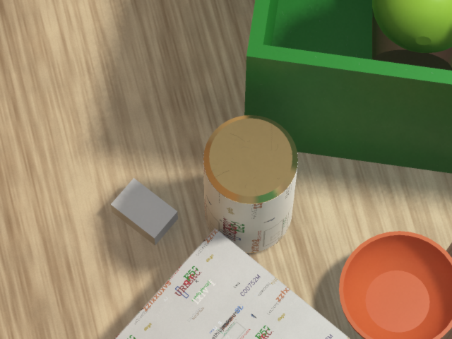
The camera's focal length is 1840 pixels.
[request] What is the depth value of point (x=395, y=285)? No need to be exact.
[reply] 1.4 m
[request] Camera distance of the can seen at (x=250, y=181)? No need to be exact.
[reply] 1.3 m
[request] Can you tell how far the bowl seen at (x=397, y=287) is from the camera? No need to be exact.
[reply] 1.4 m
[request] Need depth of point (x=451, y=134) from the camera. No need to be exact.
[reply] 1.3 m
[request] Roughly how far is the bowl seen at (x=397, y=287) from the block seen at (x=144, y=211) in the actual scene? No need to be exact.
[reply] 0.2 m
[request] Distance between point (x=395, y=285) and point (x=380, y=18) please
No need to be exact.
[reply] 0.2 m
